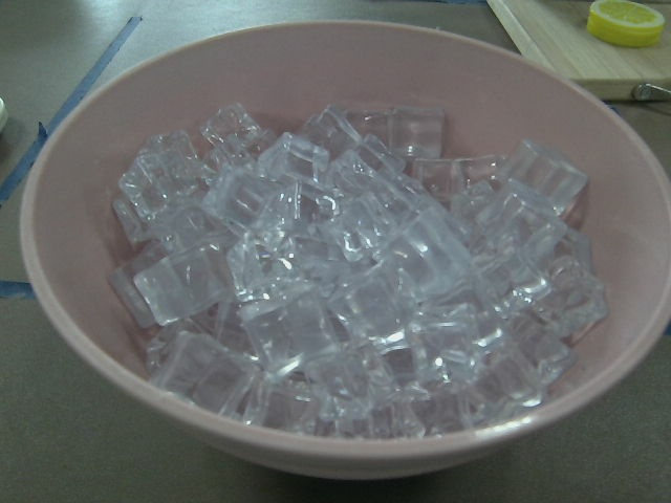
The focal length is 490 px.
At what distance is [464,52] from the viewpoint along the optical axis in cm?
21.2

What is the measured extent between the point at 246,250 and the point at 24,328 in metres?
0.132

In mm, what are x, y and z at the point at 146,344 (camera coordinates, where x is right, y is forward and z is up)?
(-62, 160, -30)

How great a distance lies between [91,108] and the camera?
0.179m

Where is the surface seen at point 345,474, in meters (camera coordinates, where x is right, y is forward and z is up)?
(0.002, 0.121, -0.054)

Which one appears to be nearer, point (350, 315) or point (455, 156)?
point (350, 315)

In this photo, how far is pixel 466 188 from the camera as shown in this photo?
0.216 m

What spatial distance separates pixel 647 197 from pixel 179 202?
16.1 cm

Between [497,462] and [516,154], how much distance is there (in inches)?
4.94

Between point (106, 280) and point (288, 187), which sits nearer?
point (106, 280)

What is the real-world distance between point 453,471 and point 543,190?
114mm

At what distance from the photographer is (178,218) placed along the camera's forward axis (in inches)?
7.00

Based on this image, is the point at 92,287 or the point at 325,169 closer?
the point at 92,287

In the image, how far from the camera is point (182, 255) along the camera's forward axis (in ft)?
0.524

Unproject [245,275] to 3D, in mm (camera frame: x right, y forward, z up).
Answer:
(-30, 163, -7)

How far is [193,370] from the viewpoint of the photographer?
137 mm

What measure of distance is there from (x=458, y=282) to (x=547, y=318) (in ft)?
0.103

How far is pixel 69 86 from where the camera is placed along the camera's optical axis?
0.371 metres

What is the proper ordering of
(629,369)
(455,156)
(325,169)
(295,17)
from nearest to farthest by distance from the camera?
(629,369)
(325,169)
(455,156)
(295,17)

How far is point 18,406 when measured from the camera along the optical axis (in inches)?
7.86

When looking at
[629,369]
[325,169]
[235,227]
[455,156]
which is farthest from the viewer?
[455,156]

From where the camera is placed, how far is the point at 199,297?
0.161 meters

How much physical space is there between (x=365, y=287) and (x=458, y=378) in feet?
0.131
